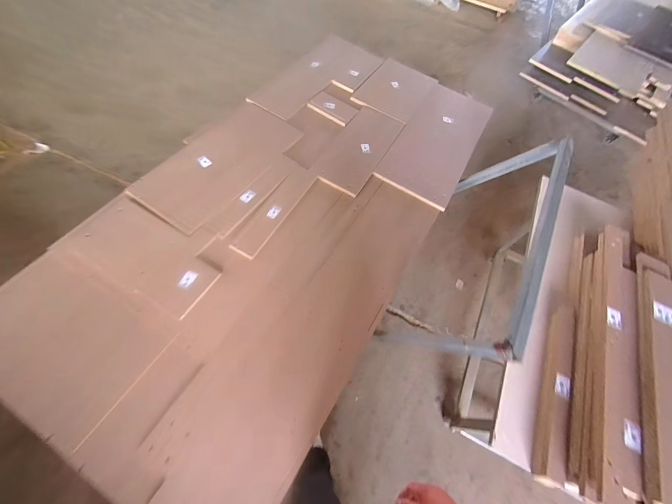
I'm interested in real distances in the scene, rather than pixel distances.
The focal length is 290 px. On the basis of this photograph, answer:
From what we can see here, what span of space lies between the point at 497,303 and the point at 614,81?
5.569 ft

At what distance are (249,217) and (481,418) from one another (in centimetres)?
131.6

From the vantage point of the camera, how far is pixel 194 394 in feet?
2.994

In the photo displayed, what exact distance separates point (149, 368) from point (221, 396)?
23.7 centimetres

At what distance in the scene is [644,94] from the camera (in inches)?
74.71

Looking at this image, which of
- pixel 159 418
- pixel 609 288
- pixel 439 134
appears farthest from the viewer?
pixel 439 134

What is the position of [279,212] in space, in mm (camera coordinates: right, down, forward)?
(-239, -168, 1236)

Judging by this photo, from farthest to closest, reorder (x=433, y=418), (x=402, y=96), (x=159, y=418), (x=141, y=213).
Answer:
(x=402, y=96) > (x=433, y=418) > (x=141, y=213) > (x=159, y=418)

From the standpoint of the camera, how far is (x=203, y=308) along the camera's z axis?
1024 millimetres

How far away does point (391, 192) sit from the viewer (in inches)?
50.86

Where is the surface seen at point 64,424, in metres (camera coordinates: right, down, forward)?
(-0.777, 0.493, 0.833)

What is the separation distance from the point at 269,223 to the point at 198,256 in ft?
0.979

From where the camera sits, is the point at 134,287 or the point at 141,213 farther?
the point at 141,213

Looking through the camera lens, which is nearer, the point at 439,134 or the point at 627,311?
the point at 627,311

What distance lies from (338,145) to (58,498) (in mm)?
1941

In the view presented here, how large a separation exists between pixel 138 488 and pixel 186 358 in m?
0.333

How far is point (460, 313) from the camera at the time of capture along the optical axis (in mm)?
1703

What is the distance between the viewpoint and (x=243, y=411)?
94.6 centimetres

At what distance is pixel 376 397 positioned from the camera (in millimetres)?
1366

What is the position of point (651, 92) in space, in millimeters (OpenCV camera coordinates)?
(2020, -1024, 1866)

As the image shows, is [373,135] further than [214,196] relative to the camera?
Yes

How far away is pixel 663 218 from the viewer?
1104 millimetres

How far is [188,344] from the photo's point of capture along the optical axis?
96.6 centimetres
